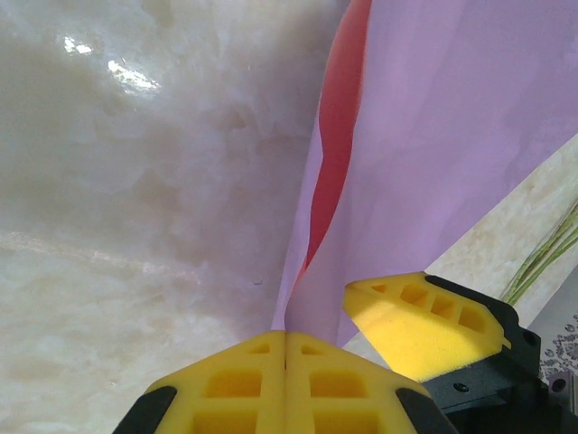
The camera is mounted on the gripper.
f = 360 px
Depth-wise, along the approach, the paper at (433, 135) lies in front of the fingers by 0.19 meters.
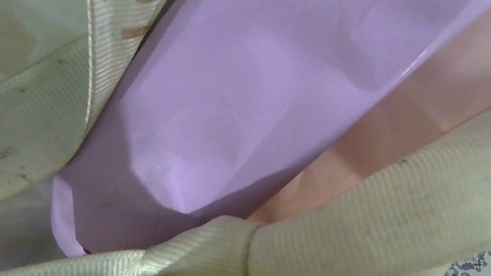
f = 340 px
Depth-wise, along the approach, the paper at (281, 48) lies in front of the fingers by 0.01 meters.
